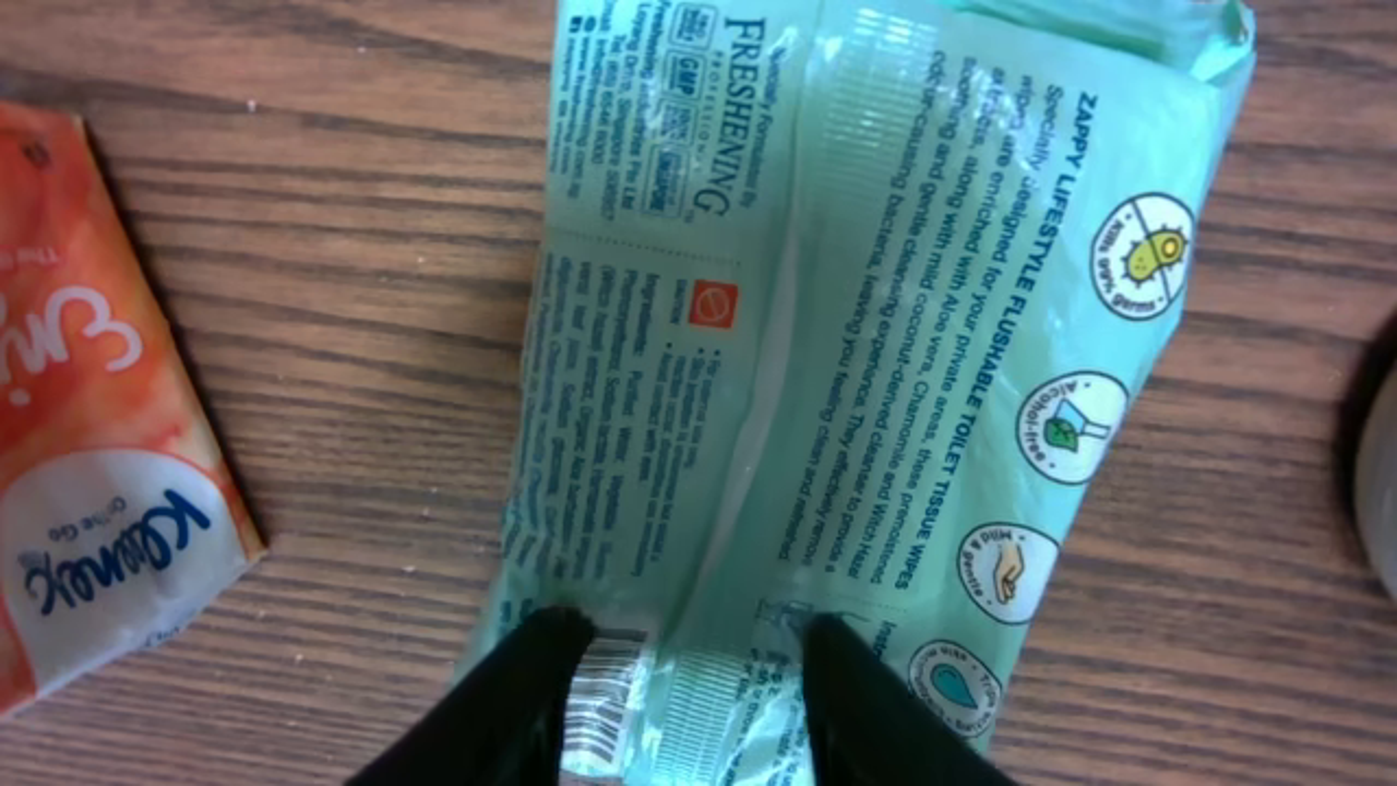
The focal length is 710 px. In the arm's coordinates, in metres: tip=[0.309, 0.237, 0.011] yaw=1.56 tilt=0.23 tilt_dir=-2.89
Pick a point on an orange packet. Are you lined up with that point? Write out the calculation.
Orange packet: at (127, 533)
Where the gripper would land: (691, 649)
Error right in the image ≈ -0.079 m
Error up in the image ≈ 0.013 m
Image right, in the arm's axes = (cos(yaw), sin(yaw)) = (cos(1.56), sin(1.56)) = (0.011, 1.000)
Image up, in the arm's axes = (-sin(yaw), cos(yaw)) = (-1.000, 0.011)
Move = error right × image right + error up × image up = -0.079 × (0.011, 1.000) + 0.013 × (-1.000, 0.011) = (-0.014, -0.079) m
New position = tip + move = (0.309, 0.237) + (-0.014, -0.079) = (0.295, 0.158) m
Length of the move = √((-0.014)² + (-0.079)²) = 0.080 m
Lined up (within 0.02 m)? 0.080 ≥ 0.02, so no
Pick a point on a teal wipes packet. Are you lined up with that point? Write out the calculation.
Teal wipes packet: at (880, 184)
Where the gripper would land: (691, 649)
Error right in the image ≈ 0.019 m
Error up in the image ≈ 0.059 m
Image right, in the arm's axes = (cos(yaw), sin(yaw)) = (cos(1.56), sin(1.56)) = (0.011, 1.000)
Image up, in the arm's axes = (-sin(yaw), cos(yaw)) = (-1.000, 0.011)
Move = error right × image right + error up × image up = 0.019 × (0.011, 1.000) + 0.059 × (-1.000, 0.011) = (-0.059, 0.020) m
New position = tip + move = (0.309, 0.237) + (-0.059, 0.020) = (0.250, 0.257) m
Length of the move = √((-0.059)² + 0.020²) = 0.062 m
Lined up (within 0.02 m)? 0.062 ≥ 0.02, so no
